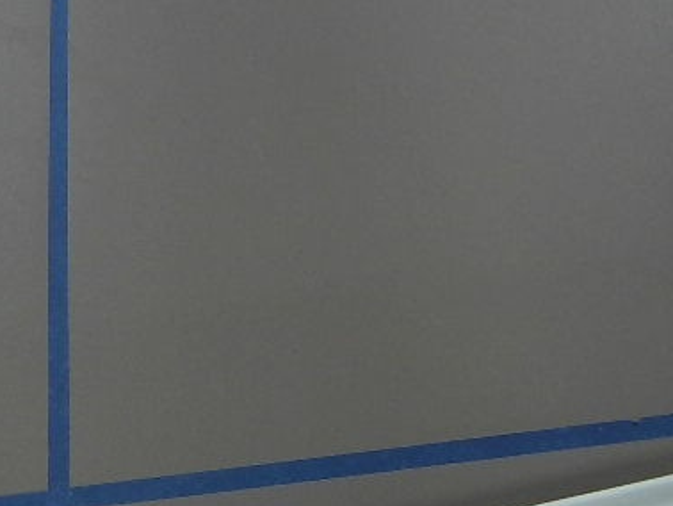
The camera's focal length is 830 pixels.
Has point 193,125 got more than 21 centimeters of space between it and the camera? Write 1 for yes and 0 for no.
1
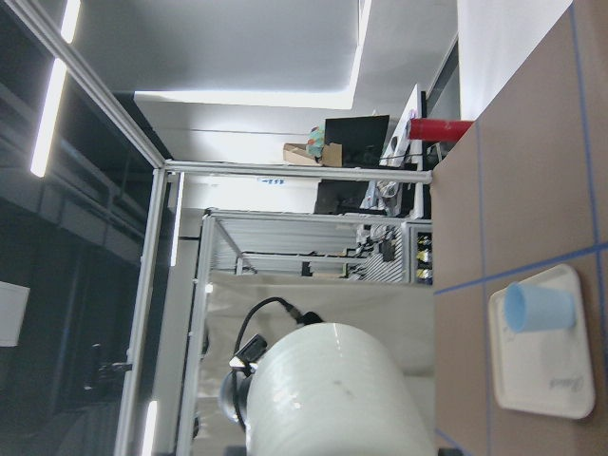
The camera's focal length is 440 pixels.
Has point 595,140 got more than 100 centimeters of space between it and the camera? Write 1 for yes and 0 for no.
0
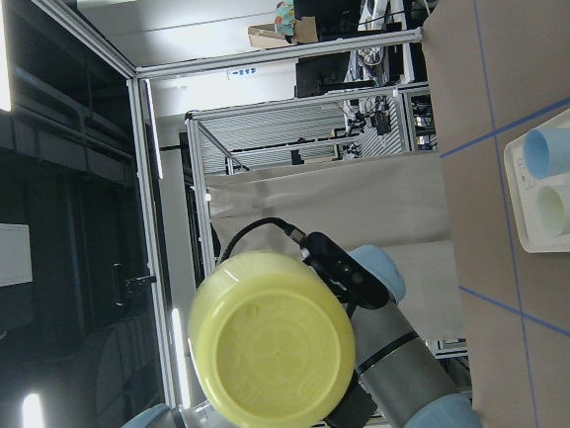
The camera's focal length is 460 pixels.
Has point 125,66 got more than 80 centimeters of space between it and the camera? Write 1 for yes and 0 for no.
1
